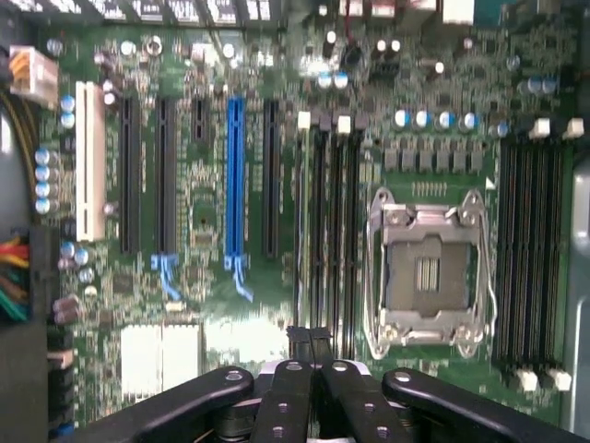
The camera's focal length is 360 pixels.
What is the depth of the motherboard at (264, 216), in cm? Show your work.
Physical size ~ 32.0 cm
Edge pixels: (41, 217), (568, 215)
Size in pixels = sqrt((568 - 41)**2 + (217 - 215)**2) = 527 px
Distance = focal length * physical size / size in pixels = 360 * 32.0 / 527 = 21.9 cm
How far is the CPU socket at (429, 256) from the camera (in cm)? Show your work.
Physical size ~ 8.5 cm
Edge pixels: (429, 205), (429, 344)
Size in pixels = 344 - 205 = 139 px
Distance = focal length * physical size / size in pixels = 360 * 8.5 / 139 = 22.0 cm
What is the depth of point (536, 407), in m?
0.23
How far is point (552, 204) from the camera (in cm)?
22.1
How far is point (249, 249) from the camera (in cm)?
21.8
